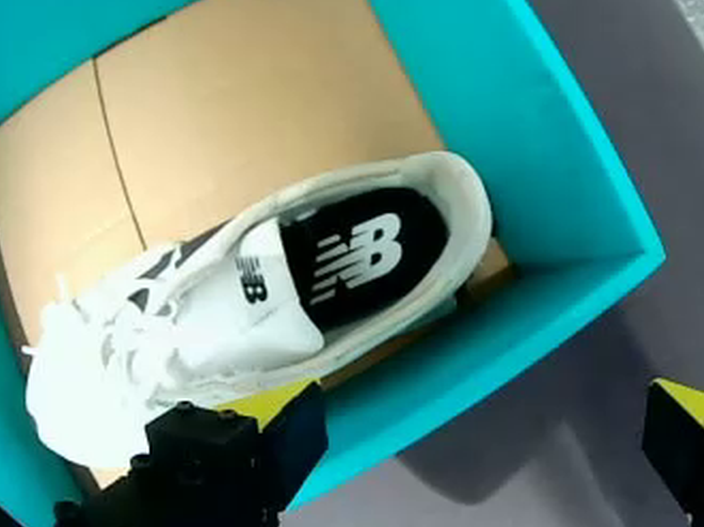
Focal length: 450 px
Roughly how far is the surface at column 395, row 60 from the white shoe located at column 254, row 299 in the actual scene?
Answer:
The surface at column 395, row 60 and the white shoe located at column 254, row 299 sit about 20.4 cm from each other.
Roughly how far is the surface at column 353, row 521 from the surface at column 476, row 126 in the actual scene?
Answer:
The surface at column 353, row 521 and the surface at column 476, row 126 sit about 26.1 cm from each other.
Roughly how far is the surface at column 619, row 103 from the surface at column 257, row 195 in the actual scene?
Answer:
The surface at column 619, row 103 and the surface at column 257, row 195 sit about 29.1 cm from each other.
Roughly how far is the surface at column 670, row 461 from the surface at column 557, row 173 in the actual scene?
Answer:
The surface at column 670, row 461 and the surface at column 557, row 173 sit about 14.0 cm from each other.
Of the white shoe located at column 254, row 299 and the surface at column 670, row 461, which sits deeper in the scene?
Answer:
Of the pair the white shoe located at column 254, row 299 and the surface at column 670, row 461, the one farther out is the white shoe located at column 254, row 299.
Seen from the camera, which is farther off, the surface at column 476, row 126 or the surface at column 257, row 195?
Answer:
For the surface at column 476, row 126 versus the surface at column 257, row 195, the deeper object is the surface at column 257, row 195.
